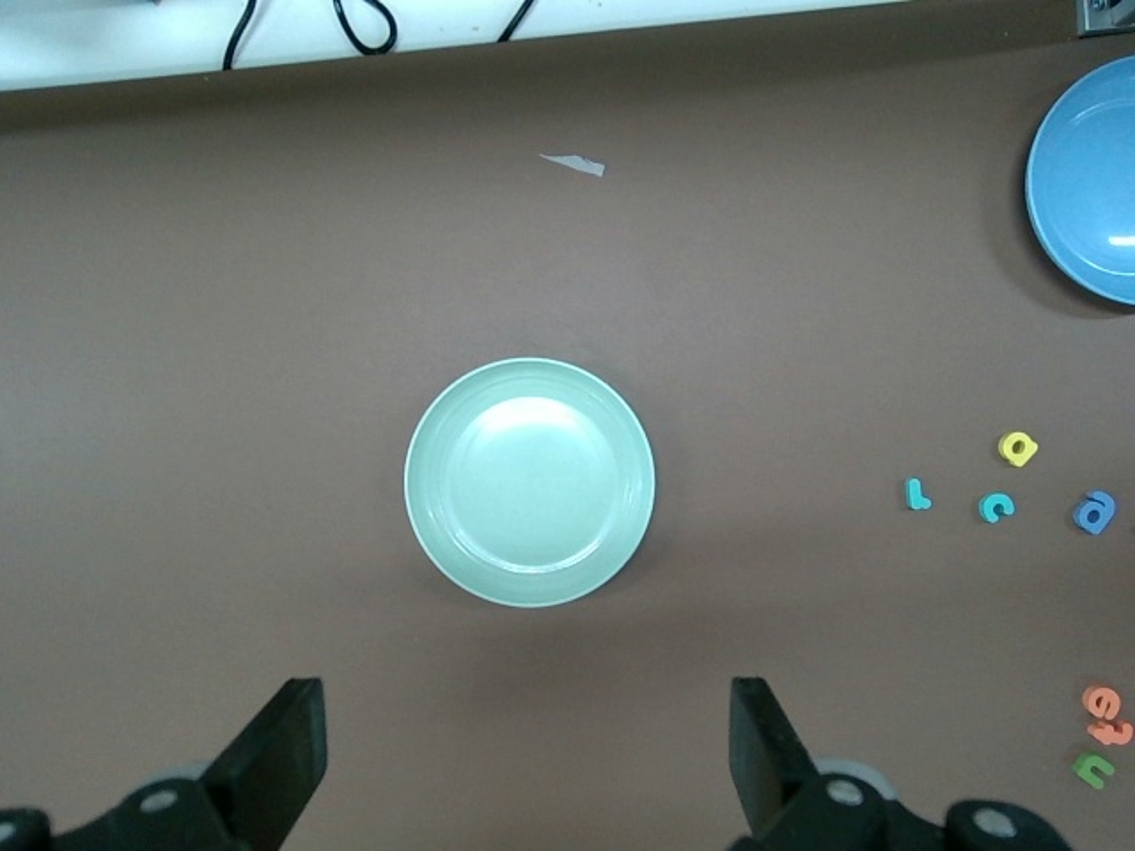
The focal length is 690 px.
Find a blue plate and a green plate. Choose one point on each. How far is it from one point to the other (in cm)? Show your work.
Blue plate: at (1082, 160), depth ≈ 55.2 cm
Green plate: at (529, 465), depth ≈ 56.3 cm
Gap across the image ≈ 51.2 cm
Depth gap = 56.3 - 55.2 = 1.1 cm
Straight-line distance = sqrt(gap across the image^2 + depth gap^2) = sqrt(51.2^2 + 1.1^2) = 51.2 cm
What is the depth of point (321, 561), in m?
0.573
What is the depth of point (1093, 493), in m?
0.558
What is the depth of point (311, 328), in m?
0.570
